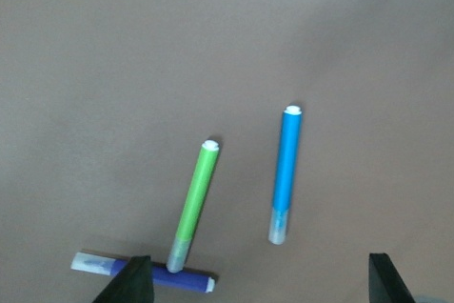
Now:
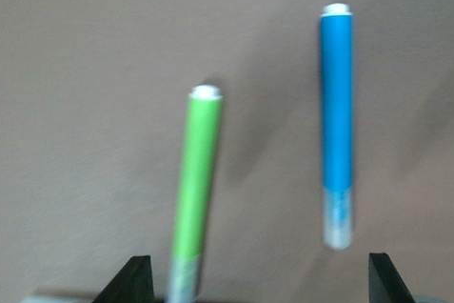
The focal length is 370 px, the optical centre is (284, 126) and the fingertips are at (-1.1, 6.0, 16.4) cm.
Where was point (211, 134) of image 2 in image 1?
[209, 171]
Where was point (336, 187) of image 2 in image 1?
[279, 208]
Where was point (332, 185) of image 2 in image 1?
[277, 207]
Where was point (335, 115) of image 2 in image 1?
[284, 168]
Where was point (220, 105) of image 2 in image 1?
[217, 153]
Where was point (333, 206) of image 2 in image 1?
[276, 219]
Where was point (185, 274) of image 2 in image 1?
[181, 249]
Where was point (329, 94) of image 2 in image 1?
[282, 156]
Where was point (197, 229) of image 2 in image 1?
[193, 223]
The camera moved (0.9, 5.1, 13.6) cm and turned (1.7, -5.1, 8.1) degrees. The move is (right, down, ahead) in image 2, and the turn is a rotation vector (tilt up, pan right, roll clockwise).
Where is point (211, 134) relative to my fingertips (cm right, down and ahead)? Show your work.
Same point in image 1: (209, 171)
Lens distortion: small
Without the rotation = (209, 171) rotated by (-1.7, 5.1, -8.1) degrees = (250, 189)
Shift in y = 189 - 134 = 55 px
Pixels from centre = 189 - 126 = 63 px
Depth = (focal length * move down - pixels from centre * move ahead) / shift = (370 * 5.1 - 63 * 13.6) / 55 = (1887 - 856.8) / 55 = 1030.2 / 55 = 18.7 cm
Right of the camera = (x - centre x) * depth / focal length = (211 - 284) * 18.7 / 370 = -3.7 cm
Down from the camera = (y - centre y) * depth / focal length = (134 - 126) * 18.7 / 370 = 0.4 cm
From the fingertips = (right, down, depth) - fingertips = (-3.7, 0.4, 18.7) - (-1.1, 6.0, 16.4) = (-2.6, -5.6, 2.3) cm
Would the fingertips close on that exact spot? no
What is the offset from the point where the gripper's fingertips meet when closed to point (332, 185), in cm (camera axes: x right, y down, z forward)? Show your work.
Same point in image 1: (277, 207)
Lens distortion: small
Without the rotation = (277, 207) rotated by (-1.7, 5.1, -8.1) degrees = (322, 217)
Shift in y = 217 - 185 = 32 px
Pixels from centre = 217 - 126 = 91 px
Depth = (focal length * move down - pixels from centre * move ahead) / shift = (370 * 5.1 - 91 * 13.6) / 32 = (1887 - 1237.6) / 32 = 649.4 / 32 = 20.3 cm
Right of the camera = (x - centre x) * depth / focal length = (332 - 284) * 20.3 / 370 = 2.6 cm
Down from the camera = (y - centre y) * depth / focal length = (185 - 126) * 20.3 / 370 = 3.2 cm
From the fingertips = (right, down, depth) - fingertips = (2.6, 3.2, 20.3) - (-1.1, 6.0, 16.4) = (3.7, -2.8, 3.9) cm
Would the fingertips close on that exact spot? no
